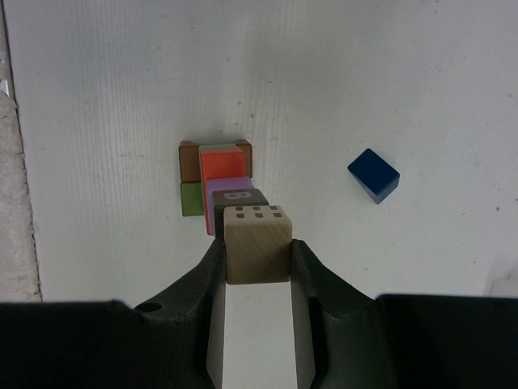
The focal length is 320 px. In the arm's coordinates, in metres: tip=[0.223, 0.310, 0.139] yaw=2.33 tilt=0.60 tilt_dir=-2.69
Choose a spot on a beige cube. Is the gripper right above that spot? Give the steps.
Beige cube: pixel (257, 253)
Spot straight below the gripper: (262, 237)
Offset right in the picture ≈ -0.004 m
Offset up in the picture ≈ -0.004 m
Picture right, in the arm's axes = (cos(yaw), sin(yaw)) = (cos(2.33), sin(2.33)) = (-0.688, 0.725)
Picture up, in the arm's axes = (-sin(yaw), cos(yaw)) = (-0.725, -0.688)
Move = offset right × picture right + offset up × picture up = -0.004 × (-0.688, 0.725) + (-0.004) × (-0.725, -0.688) = (0.006, 0.000) m
New position = tip + move = (0.223, 0.310) + (0.006, 0.000) = (0.229, 0.310) m
Distance to move = √(0.006² + 0.000²) = 0.006 m
Lined up (within 0.02 m)? 0.006 < 0.02, so yes
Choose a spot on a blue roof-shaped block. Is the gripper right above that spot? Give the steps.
Blue roof-shaped block: pixel (374, 175)
Spot straight below the gripper: (262, 237)
Offset right in the picture ≈ 0.136 m
Offset up in the picture ≈ -0.009 m (measured parallel to the ground, though from here the point appears above the landing spot)
Picture right, in the arm's axes = (cos(yaw), sin(yaw)) = (cos(2.33), sin(2.33)) = (-0.688, 0.725)
Picture up, in the arm's axes = (-sin(yaw), cos(yaw)) = (-0.725, -0.688)
Move = offset right × picture right + offset up × picture up = 0.136 × (-0.688, 0.725) + (-0.009) × (-0.725, -0.688) = (-0.087, 0.105) m
New position = tip + move = (0.223, 0.310) + (-0.087, 0.105) = (0.136, 0.415) m
Distance to move = √((-0.087)² + 0.105²) = 0.136 m
Lined up (within 0.02 m)? 0.136 ≥ 0.02, so no
